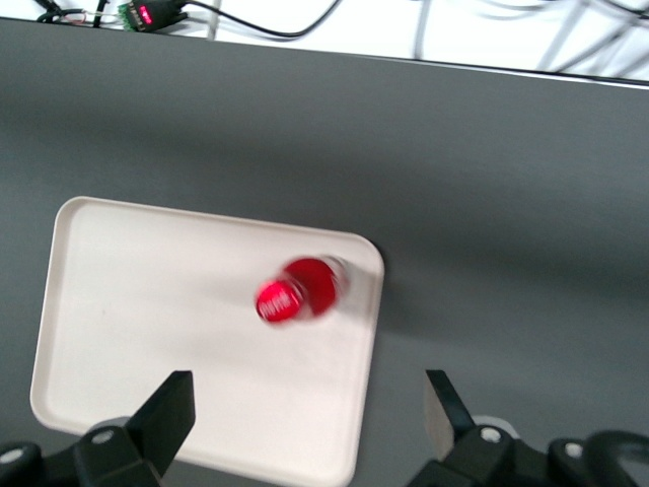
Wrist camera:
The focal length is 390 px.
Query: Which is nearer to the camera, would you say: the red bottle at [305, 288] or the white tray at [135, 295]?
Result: the red bottle
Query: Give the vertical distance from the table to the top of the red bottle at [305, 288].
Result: 16.4 cm
